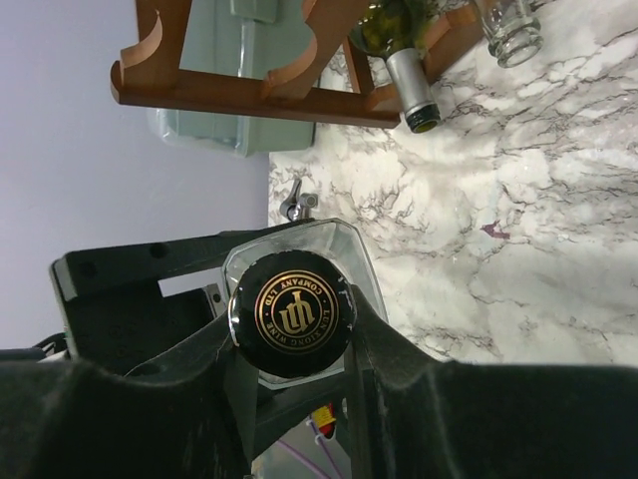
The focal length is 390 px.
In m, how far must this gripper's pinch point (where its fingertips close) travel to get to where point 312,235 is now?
0.034

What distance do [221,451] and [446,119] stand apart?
34.3 cm

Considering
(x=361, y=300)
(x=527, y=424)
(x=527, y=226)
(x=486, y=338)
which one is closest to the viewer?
(x=527, y=424)

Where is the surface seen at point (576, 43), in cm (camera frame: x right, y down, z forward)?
(16.7, -13.1, 25.3)

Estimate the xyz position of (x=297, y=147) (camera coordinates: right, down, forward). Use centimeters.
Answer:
(-3.6, -13.9, 57.3)

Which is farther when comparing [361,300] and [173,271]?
[173,271]

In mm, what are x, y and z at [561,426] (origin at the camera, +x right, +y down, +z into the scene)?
(19, 15, 30)

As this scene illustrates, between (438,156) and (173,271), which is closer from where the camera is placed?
(173,271)

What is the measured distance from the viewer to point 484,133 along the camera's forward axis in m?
0.321

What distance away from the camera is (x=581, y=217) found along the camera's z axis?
25.8 cm

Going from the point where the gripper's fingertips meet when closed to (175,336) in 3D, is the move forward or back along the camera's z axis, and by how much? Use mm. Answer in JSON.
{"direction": "forward", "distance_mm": 60}

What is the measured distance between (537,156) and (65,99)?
2.227 ft

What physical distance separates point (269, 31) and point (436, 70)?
0.801 ft

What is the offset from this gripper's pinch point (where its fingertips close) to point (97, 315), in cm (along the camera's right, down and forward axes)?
(-10.2, 1.6, 3.6)

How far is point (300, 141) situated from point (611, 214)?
411 millimetres

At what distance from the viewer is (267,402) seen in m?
0.204

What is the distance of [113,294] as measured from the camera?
19.3 cm

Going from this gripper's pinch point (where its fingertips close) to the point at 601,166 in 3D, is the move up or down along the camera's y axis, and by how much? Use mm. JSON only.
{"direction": "up", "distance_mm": 68}

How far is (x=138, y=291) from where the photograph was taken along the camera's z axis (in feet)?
0.665

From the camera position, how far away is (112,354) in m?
0.184

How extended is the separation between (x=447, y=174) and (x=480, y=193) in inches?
1.67

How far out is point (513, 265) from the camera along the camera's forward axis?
30.6 cm

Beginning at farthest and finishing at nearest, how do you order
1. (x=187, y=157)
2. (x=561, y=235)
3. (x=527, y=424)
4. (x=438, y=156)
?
(x=187, y=157) → (x=438, y=156) → (x=561, y=235) → (x=527, y=424)

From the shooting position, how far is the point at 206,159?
0.734 meters

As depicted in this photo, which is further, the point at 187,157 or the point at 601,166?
the point at 187,157

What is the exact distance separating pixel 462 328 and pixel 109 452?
1.150 ft

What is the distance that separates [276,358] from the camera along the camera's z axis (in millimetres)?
97
